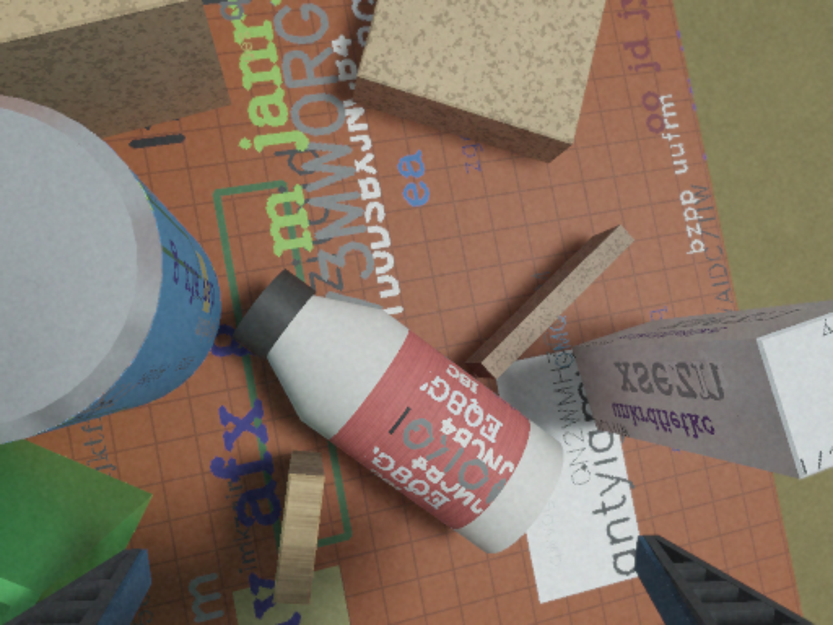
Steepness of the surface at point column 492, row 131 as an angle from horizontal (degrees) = 90
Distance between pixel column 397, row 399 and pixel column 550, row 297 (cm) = 7
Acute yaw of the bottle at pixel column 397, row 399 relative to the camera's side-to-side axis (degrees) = 36
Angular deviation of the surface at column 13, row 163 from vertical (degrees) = 90
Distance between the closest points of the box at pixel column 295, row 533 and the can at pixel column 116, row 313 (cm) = 5
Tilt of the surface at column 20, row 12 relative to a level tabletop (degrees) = 0
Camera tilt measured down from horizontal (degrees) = 80
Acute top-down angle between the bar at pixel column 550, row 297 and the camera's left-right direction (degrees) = 44
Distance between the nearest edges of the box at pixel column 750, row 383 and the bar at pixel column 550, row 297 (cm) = 2
